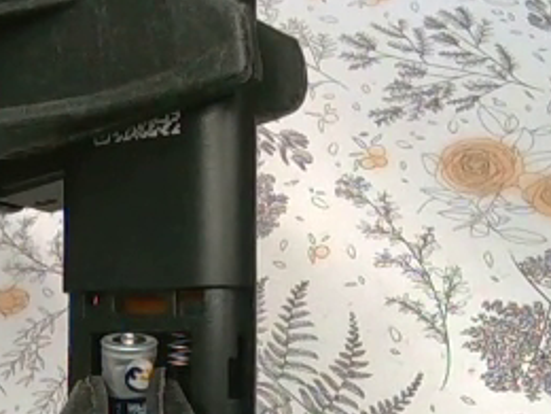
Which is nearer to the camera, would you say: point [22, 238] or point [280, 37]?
point [280, 37]
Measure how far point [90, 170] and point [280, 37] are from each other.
~41 mm
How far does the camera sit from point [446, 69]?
~495 mm
